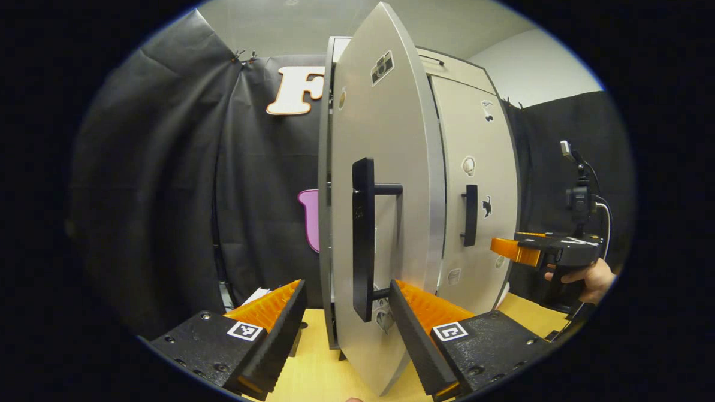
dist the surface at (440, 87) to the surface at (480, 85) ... 20.0cm.
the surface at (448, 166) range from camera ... 36.3cm.
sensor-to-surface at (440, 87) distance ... 36.4cm.
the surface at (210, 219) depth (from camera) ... 52.7cm.
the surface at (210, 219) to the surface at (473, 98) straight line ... 93.9cm.
